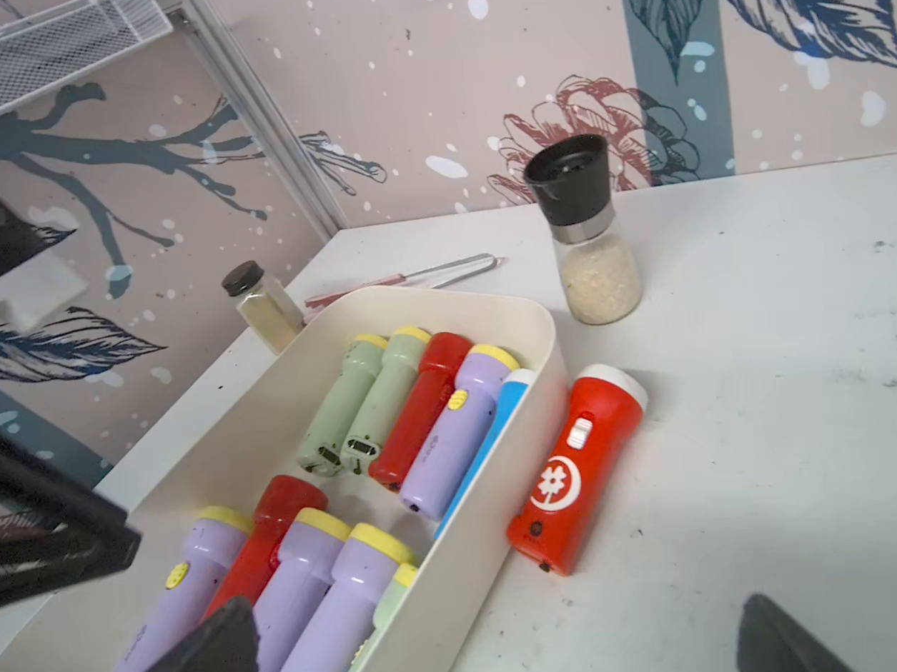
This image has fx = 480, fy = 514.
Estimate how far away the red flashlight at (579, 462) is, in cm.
26.4
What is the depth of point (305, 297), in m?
0.674
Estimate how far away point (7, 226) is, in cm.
18.9
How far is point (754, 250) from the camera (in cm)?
39.4
